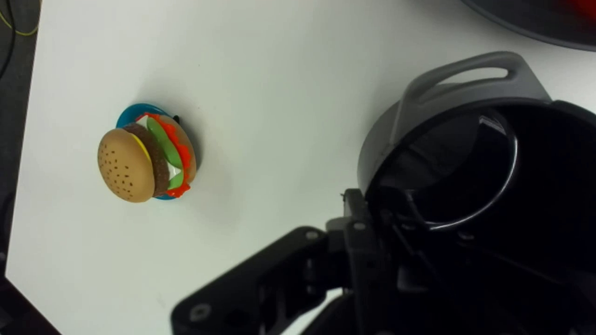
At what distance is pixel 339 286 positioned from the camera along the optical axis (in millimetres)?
127

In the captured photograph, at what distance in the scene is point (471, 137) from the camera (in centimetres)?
22.7

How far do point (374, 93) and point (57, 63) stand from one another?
34.3 cm

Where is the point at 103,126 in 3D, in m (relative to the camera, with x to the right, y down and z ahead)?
(-0.212, -0.046, 0.370)

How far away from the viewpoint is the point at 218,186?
1.089 ft

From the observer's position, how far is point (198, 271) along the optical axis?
1.258 ft

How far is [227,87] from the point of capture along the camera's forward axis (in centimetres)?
29.4

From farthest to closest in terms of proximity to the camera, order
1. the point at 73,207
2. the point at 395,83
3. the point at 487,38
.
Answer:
the point at 73,207 → the point at 395,83 → the point at 487,38

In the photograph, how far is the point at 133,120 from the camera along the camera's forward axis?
1.080 ft

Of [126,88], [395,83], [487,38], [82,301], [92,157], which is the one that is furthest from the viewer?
[82,301]

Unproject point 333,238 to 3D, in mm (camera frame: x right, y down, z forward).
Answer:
(13, 26, 128)

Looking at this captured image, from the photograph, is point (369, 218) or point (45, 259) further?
point (45, 259)

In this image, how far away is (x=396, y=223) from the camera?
0.134 metres

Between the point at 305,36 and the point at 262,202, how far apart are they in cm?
14.9

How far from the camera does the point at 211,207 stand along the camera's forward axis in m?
0.344

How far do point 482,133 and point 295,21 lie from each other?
153mm

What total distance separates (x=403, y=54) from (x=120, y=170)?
0.229 metres

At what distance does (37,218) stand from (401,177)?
0.509m

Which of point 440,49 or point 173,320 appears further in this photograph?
point 440,49

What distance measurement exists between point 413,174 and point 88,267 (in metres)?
0.454

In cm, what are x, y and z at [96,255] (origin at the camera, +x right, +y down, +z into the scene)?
(-26.9, 11.5, 45.4)

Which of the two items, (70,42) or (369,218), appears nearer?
(369,218)

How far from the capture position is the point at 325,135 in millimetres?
272
